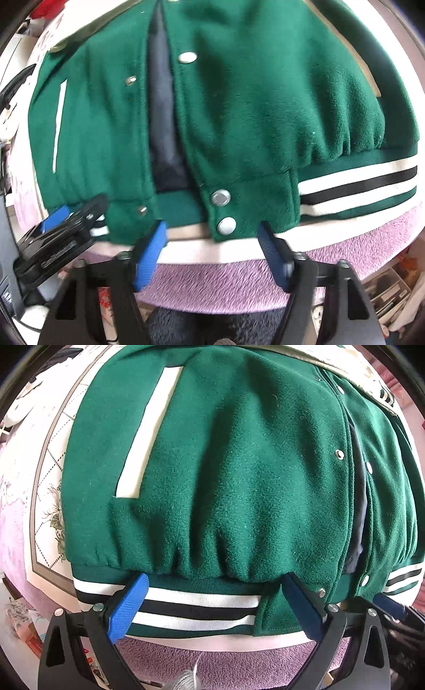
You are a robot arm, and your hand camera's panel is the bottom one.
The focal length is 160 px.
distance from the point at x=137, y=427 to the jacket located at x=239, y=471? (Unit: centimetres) About 9.4 cm
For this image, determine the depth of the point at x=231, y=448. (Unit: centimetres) About 9.6 cm
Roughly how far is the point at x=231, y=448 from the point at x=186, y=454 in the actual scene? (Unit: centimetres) About 3.0 cm
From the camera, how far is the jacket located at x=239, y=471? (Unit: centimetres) About 9.6 cm
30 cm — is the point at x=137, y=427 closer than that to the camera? Yes
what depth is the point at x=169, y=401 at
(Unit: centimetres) About 11.1 cm
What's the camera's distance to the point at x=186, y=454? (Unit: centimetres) About 10.2 cm
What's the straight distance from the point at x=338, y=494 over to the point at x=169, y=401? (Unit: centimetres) About 16.1 cm
